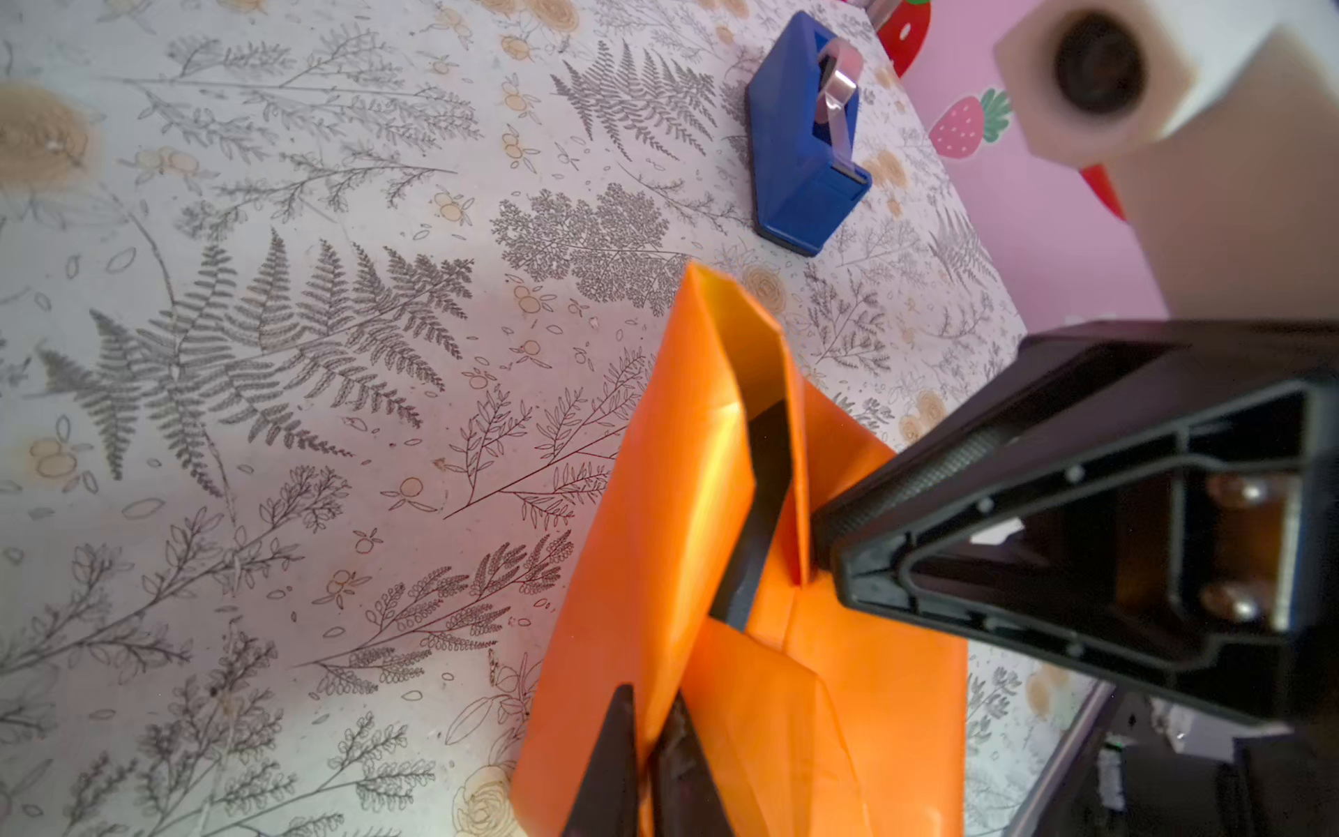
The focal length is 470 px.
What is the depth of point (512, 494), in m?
0.213
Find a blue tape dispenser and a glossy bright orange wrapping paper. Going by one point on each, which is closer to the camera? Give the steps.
Blue tape dispenser: at (811, 184), depth ≈ 31.6 cm
Glossy bright orange wrapping paper: at (872, 736), depth ≈ 10.9 cm
Comparison: 10.9 < 31.6
Closer: glossy bright orange wrapping paper
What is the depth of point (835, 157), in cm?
30.7
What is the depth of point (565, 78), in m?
0.307
